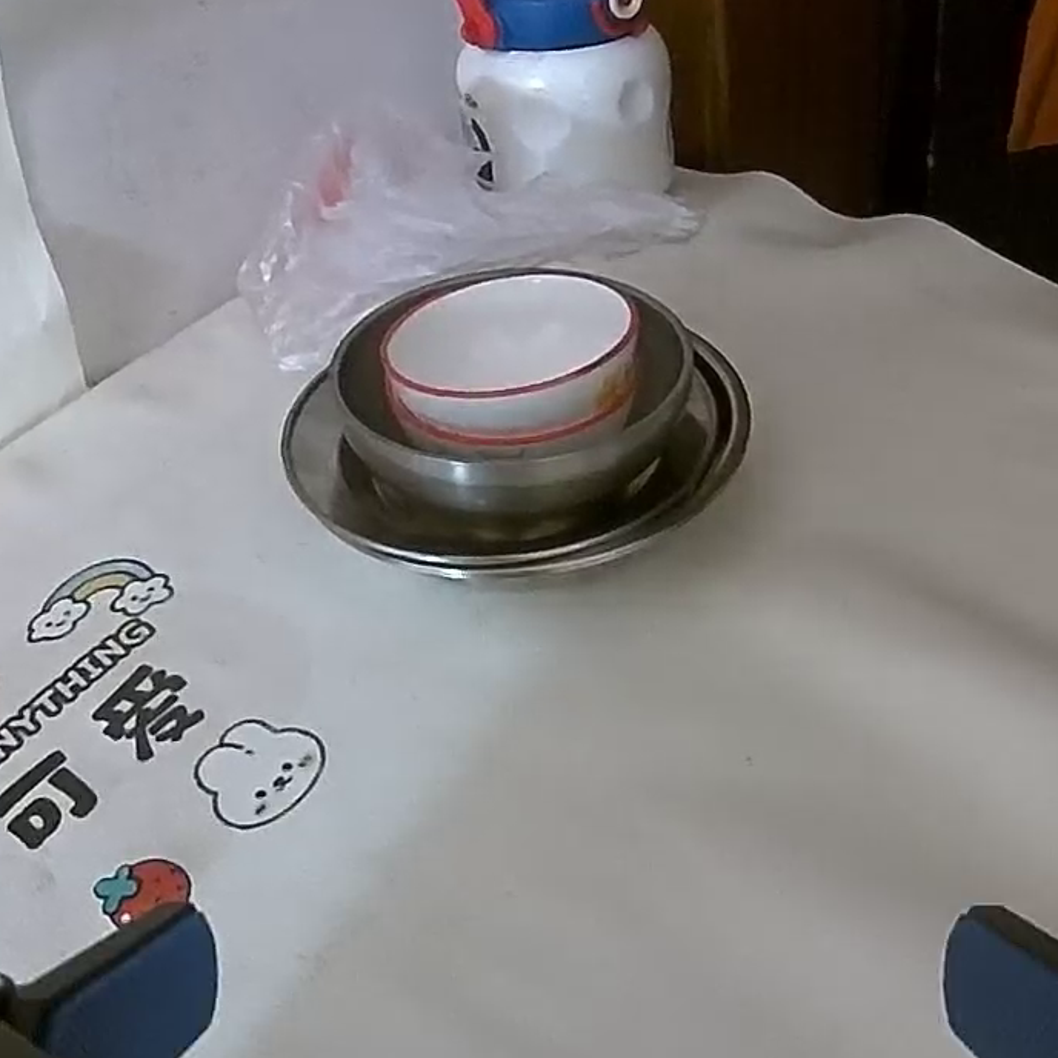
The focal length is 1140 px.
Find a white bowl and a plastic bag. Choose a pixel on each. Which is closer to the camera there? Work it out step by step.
White bowl: at (520, 359), depth ≈ 36.2 cm
Plastic bag: at (383, 206), depth ≈ 40.1 cm
Comparison: 36.2 < 40.1
Answer: white bowl
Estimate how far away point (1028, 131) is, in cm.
80.7
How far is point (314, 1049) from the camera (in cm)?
27.3
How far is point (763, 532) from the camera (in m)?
0.394
